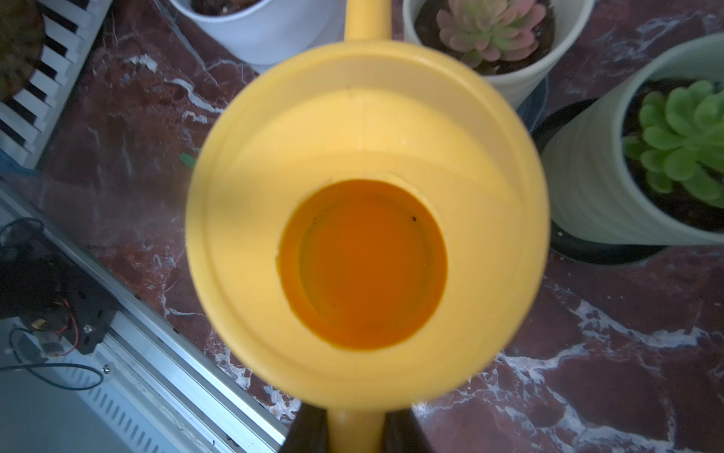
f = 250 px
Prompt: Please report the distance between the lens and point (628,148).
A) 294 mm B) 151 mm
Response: B) 151 mm

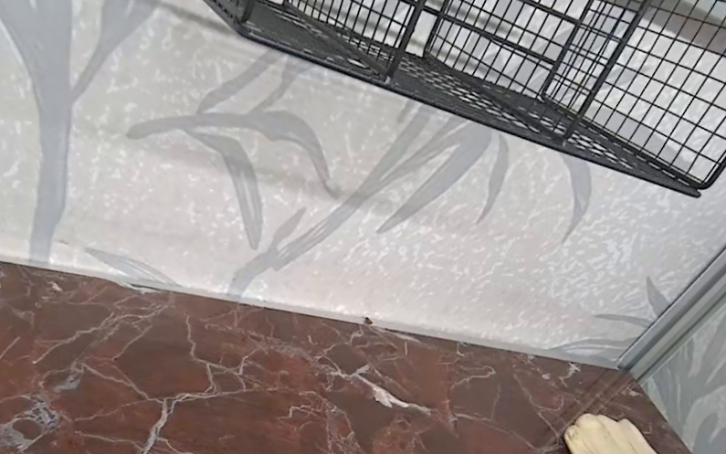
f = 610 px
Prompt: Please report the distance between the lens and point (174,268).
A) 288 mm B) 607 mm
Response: B) 607 mm

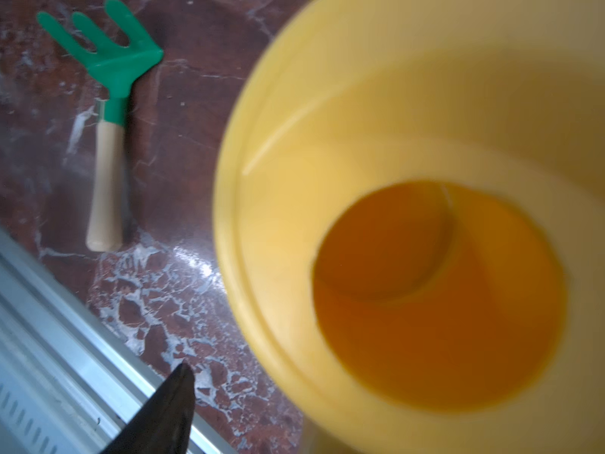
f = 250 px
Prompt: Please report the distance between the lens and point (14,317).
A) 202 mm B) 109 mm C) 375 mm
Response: A) 202 mm

